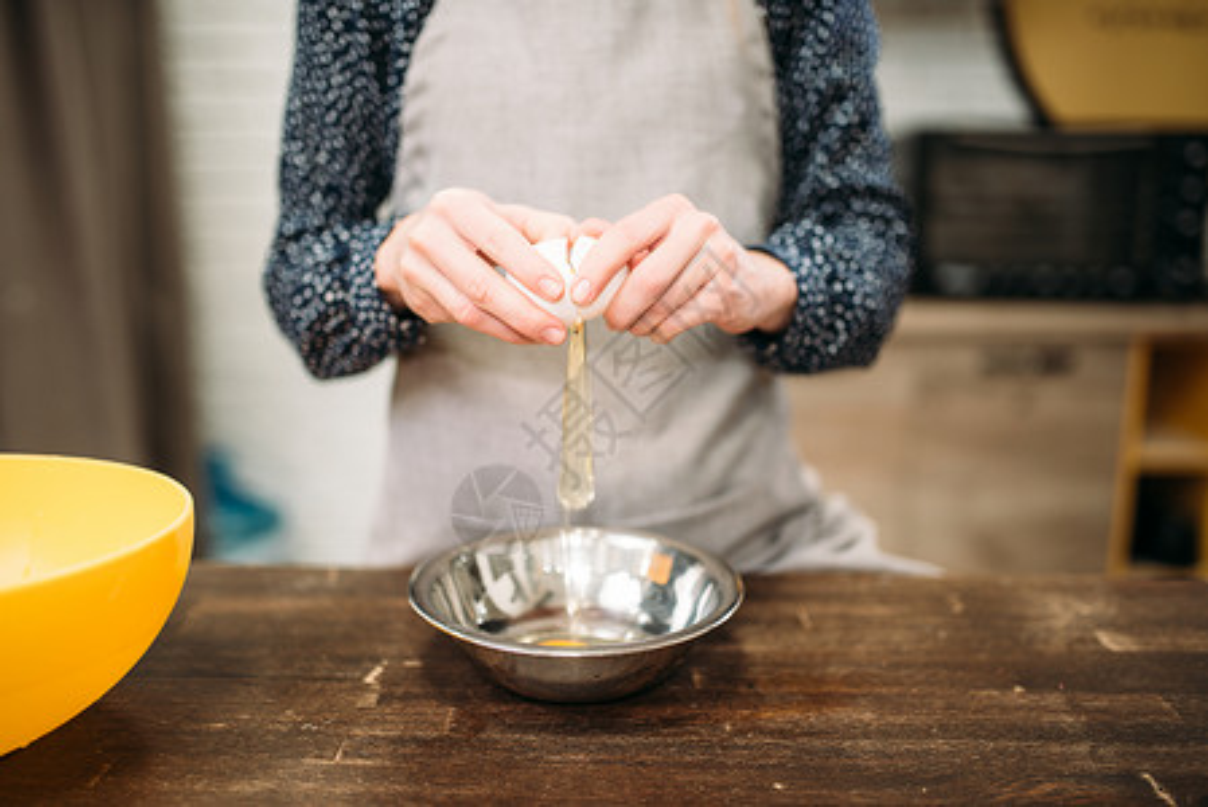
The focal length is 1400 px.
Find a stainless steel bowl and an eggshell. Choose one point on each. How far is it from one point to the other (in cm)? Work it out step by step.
Stainless steel bowl: at (577, 609), depth ≈ 73.2 cm
Eggshell: at (569, 278), depth ≈ 67.7 cm
Difference across the image ≈ 16.8 cm
Depth difference = 73.2 − 67.7 = 5.5 cm
Total distance = √(difference across the image² + depth difference²) = √(16.8² + 5.5²) = 17.7 cm
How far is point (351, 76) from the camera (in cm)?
84.3
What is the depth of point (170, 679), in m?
0.673
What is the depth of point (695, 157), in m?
0.866
